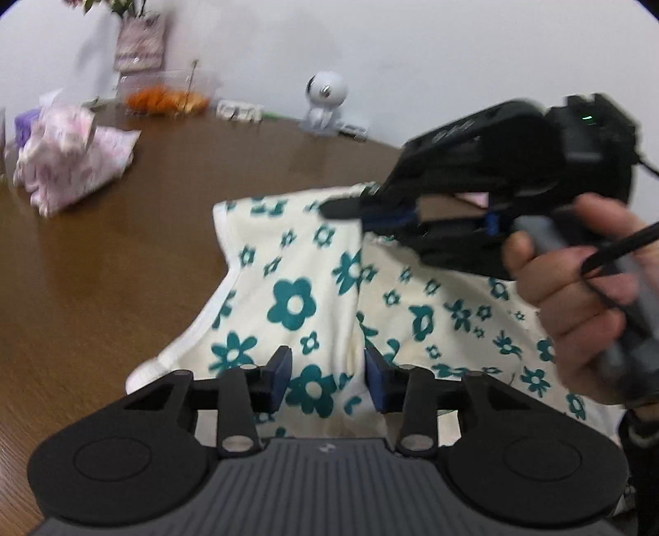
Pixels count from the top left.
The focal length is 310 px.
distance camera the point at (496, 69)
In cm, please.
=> Maybe 49.8cm.
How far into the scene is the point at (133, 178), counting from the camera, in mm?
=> Approximately 304mm.
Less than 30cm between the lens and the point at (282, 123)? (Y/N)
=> N.
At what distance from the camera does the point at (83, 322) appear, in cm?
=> The point at (83, 322) sits about 15.2cm away.
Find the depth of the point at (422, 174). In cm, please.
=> Estimated at 15.4cm.
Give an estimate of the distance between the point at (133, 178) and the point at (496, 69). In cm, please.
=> It's about 73.7cm.
